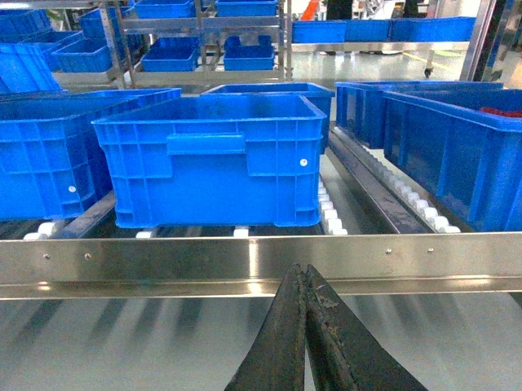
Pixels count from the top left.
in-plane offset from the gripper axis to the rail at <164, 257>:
157mm to the left, then 221mm down.
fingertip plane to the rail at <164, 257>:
271mm.
